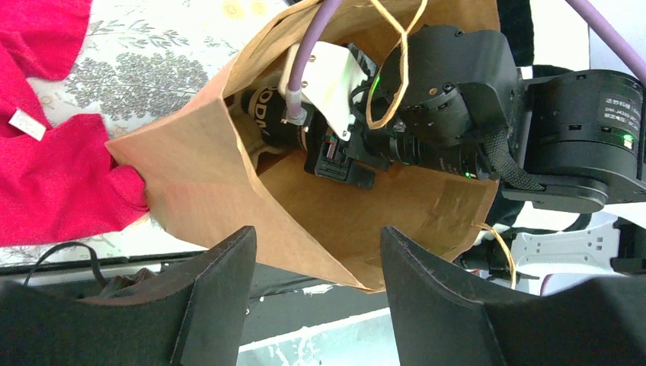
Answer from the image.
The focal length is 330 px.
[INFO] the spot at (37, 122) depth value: 11.7 inches
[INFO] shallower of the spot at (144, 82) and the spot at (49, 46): The spot at (49, 46)
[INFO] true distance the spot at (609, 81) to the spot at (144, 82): 17.5 inches
